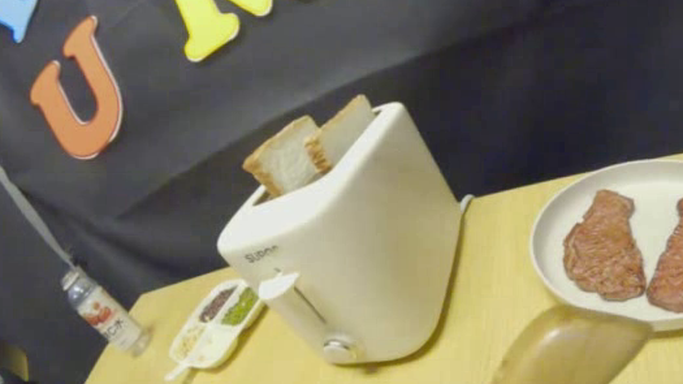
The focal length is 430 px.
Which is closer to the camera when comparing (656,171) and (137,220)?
(656,171)

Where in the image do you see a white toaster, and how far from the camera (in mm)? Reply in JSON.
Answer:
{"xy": [350, 241], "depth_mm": 275}

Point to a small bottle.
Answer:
(103,313)

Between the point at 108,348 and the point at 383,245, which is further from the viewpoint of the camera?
the point at 108,348

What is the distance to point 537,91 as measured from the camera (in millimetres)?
495

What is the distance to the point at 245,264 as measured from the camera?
0.300 meters

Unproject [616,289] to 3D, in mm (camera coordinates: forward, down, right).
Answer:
(235, 71, 187)

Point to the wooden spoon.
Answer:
(544, 371)

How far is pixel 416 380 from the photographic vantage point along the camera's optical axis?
0.920 ft

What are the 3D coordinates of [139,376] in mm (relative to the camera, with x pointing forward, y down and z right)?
(545, 293, -343)

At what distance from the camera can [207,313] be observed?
1.856 ft

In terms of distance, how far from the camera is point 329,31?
22.13 inches

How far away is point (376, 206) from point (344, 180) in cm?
3.4

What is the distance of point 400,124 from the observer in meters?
0.376

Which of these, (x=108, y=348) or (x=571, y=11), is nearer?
(x=571, y=11)

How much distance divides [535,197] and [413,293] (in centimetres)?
20.6

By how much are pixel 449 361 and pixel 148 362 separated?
518 millimetres

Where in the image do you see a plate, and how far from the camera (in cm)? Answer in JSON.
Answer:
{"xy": [656, 189], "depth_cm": 30.4}

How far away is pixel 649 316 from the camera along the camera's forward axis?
0.200 meters

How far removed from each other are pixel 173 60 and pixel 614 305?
2.470 ft

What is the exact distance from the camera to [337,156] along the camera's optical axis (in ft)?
1.098
